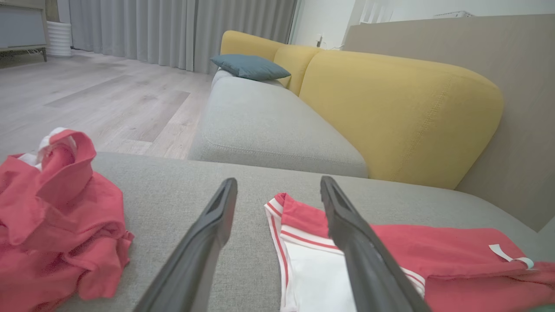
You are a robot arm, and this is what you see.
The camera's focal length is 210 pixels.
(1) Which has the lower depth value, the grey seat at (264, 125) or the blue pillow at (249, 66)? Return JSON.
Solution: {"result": "grey seat"}
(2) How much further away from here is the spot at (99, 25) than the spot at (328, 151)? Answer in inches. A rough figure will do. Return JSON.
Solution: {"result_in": 83}
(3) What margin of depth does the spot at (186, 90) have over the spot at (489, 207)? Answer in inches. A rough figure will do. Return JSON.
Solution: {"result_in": 65}
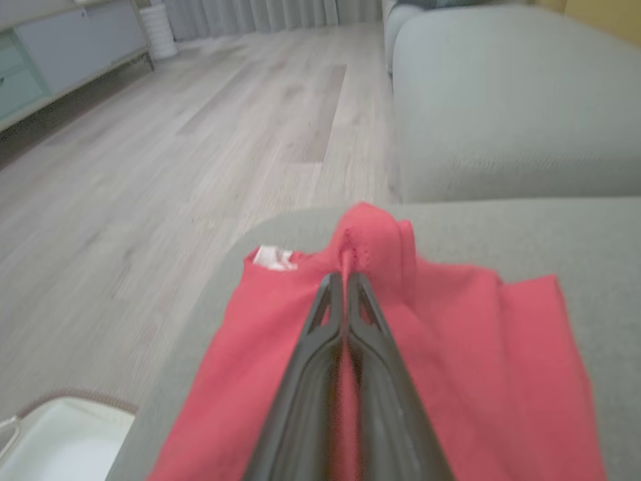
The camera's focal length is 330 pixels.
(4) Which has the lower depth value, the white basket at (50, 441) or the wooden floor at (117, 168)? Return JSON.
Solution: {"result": "white basket"}
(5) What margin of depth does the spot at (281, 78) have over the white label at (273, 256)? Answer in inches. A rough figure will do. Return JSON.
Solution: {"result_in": 69}
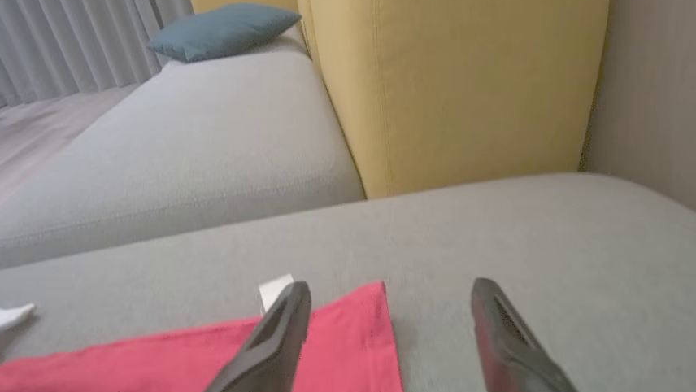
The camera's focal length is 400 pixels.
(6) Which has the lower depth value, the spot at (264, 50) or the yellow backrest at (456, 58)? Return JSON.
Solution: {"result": "yellow backrest at (456, 58)"}
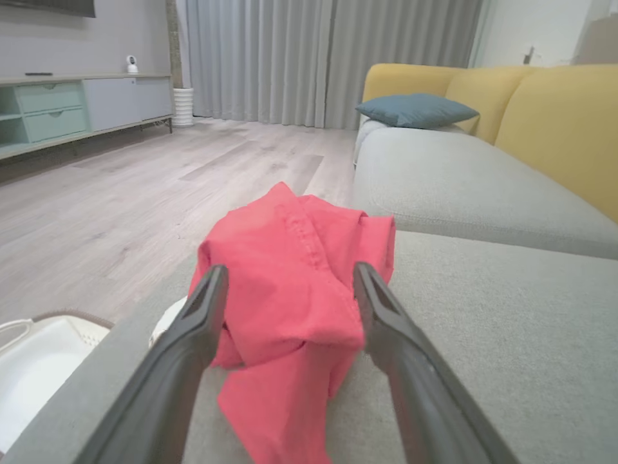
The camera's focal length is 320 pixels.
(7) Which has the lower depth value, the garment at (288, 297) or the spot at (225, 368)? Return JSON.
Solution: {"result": "garment at (288, 297)"}
